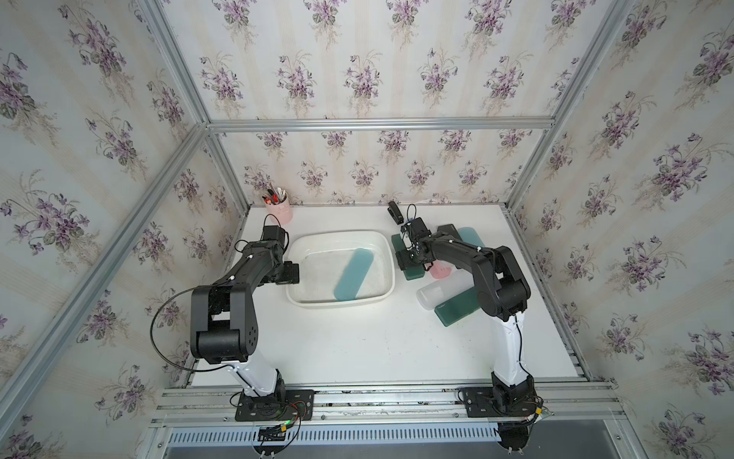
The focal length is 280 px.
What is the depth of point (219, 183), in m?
1.08
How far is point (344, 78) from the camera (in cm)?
88.0
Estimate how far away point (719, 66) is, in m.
0.55
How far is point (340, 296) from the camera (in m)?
0.95
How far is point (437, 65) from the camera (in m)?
0.86
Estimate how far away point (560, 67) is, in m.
0.86
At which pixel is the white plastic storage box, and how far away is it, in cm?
(323, 256), 106.0 cm
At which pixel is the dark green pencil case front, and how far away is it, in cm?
(450, 311), 90.9 cm
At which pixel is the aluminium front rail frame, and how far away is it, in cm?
(577, 414), 74.2 cm
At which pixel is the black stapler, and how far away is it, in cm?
(395, 212), 116.3 cm
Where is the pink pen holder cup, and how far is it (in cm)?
(283, 210), 109.9 cm
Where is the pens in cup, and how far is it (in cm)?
(271, 199), 108.0 cm
